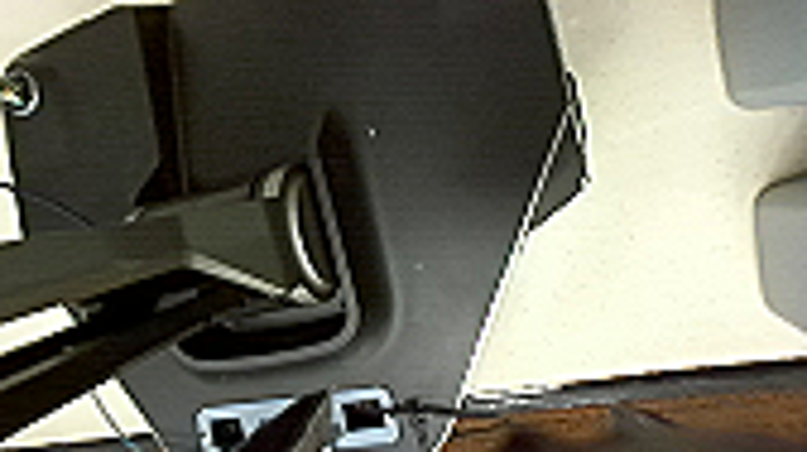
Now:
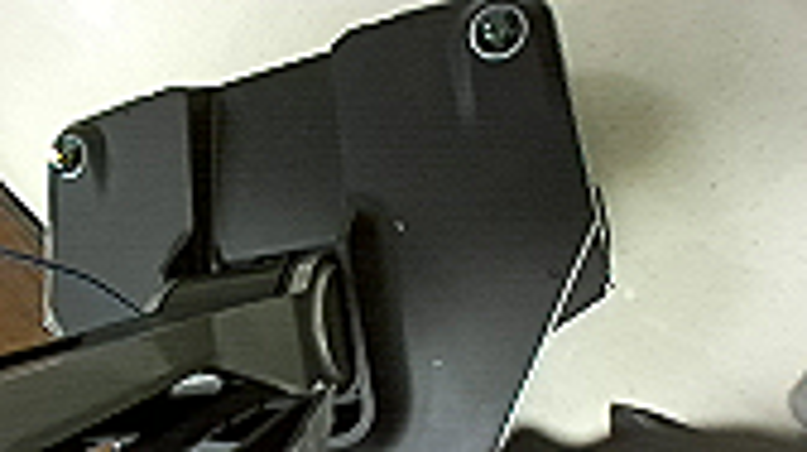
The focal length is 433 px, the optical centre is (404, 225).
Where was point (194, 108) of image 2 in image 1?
[144, 25]
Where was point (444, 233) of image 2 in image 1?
[416, 136]
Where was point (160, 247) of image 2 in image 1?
[128, 178]
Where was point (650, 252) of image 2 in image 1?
[627, 158]
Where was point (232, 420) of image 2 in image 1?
[213, 319]
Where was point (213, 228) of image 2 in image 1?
[181, 154]
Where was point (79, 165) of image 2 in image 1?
[30, 103]
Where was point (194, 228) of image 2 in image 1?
[160, 156]
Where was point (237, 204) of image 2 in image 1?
[204, 129]
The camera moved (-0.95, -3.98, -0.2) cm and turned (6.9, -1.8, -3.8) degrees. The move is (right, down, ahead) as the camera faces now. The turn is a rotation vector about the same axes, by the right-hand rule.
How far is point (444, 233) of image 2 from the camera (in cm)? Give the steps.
In image 1: (416, 136)
Lens distortion: small
Without the rotation = (416, 136) rotated by (-6.9, 1.8, 3.8) degrees = (433, 191)
Disparity in y = 191 - 233 = -42 px
Pixels from centre = 191 - 225 = -34 px
Depth = (focal length × move down - pixels from centre × move ahead) / disparity = (433 × (-3.98) - (-34) × (-0.2)) / (-42) = (-1723.34 - 6.8) / (-42) = -1730.14 / (-42) = 41.2 cm
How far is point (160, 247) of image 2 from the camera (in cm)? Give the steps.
In image 1: (128, 178)
Lens distortion: small
Without the rotation = (128, 178) rotated by (-6.9, 1.8, 3.8) degrees = (151, 213)
Disparity in y = 213 - 247 = -34 px
Pixels from centre = 213 - 225 = -12 px
Depth = (focal length × move down - pixels from centre × move ahead) / disparity = (433 × (-3.98) - (-12) × (-0.2)) / (-34) = (-1723.34 - 2.4) / (-34) = -1725.74 / (-34) = 50.8 cm
